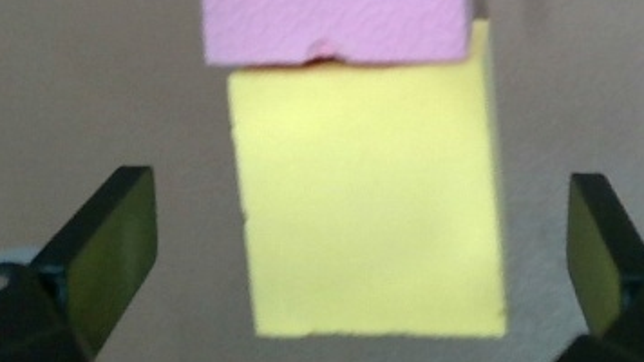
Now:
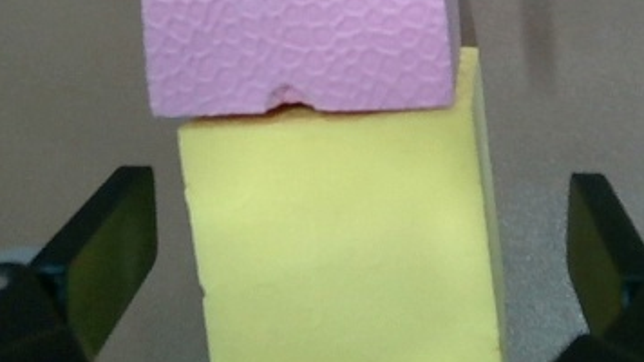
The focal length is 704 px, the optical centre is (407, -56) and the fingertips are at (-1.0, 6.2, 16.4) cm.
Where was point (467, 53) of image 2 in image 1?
[480, 24]
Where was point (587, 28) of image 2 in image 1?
[587, 4]
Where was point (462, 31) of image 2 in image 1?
[475, 1]
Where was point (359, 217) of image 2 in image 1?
[382, 156]
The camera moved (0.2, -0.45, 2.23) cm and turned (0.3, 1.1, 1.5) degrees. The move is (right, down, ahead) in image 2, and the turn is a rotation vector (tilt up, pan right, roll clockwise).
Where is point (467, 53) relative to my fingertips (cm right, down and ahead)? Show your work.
Same point in image 1: (480, 24)
Lens distortion: small
With the camera's turn undone = (480, 24) rotated by (-0.3, -1.1, -1.5) degrees = (469, 26)
Parallax in y = 26 - 53 = -27 px
Pixels from centre = 26 - (-56) = 82 px
Depth = (focal length * move down - pixels from centre * move ahead) / parallax = (704 * (-0.45) - 82 * 2.23) / (-27) = (-316.8 - 182.86) / (-27) = -499.66 / (-27) = 18.5 cm
Right of the camera = (x - centre x) * depth / focal length = (467 - 407) * 18.5 / 704 = 1.6 cm
Down from the camera = (y - centre y) * depth / focal length = (53 - (-56)) * 18.5 / 704 = 2.9 cm
From the fingertips = (right, down, depth) - fingertips = (1.6, 2.9, 18.5) - (-1.0, 6.2, 16.4) = (2.6, -3.3, 2.1) cm
Between the fingers? no
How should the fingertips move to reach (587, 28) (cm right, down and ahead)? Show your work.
Same point in image 1: (587, 4)
Lens distortion: small
With the camera's turn undone = (587, 4) rotated by (-0.3, -1.1, -1.5) degrees = (574, 3)
Parallax in y = 3 - 28 = -25 px
Pixels from centre = 3 - (-56) = 59 px
Depth = (focal length * move down - pixels from centre * move ahead) / parallax = (704 * (-0.45) - 59 * 2.23) / (-25) = (-316.8 - 131.57) / (-25) = -448.37 / (-25) = 17.9 cm
Right of the camera = (x - centre x) * depth / focal length = (587 - 407) * 17.9 / 704 = 4.6 cm
Down from the camera = (y - centre y) * depth / focal length = (28 - (-56)) * 17.9 / 704 = 2.1 cm
From the fingertips = (right, down, depth) - fingertips = (4.6, 2.1, 17.9) - (-1.0, 6.2, 16.4) = (5.6, -4.1, 1.5) cm
Between the fingers? no
